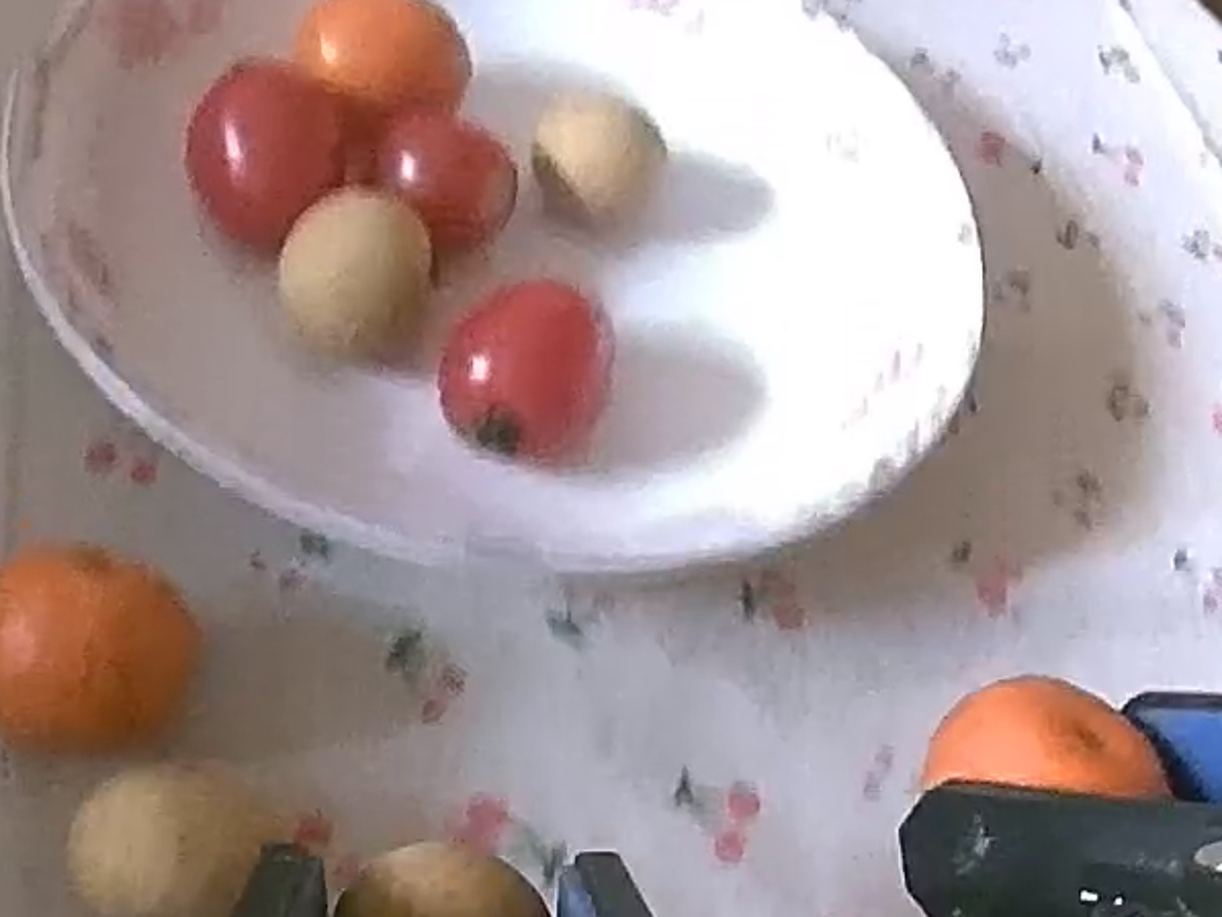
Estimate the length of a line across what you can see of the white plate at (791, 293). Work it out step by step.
True span ≈ 18.4 cm
Edge pixels: (2, 158), (981, 308)
Span in the image = √((981 − 2)² + (308 − 158)²) = 990 px
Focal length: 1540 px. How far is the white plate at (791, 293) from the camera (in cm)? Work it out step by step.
Depth = focal length × true span ÷ span in the image = 1540 × 18.4 ÷ 990 = 28.6 cm
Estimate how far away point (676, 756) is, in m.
0.254
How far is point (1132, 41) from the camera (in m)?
0.396
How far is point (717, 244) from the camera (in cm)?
31.4
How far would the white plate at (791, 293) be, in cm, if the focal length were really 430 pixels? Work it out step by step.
Depth = focal length × true span ÷ span in the image = 430 × 18.4 ÷ 990 = 8.0 cm
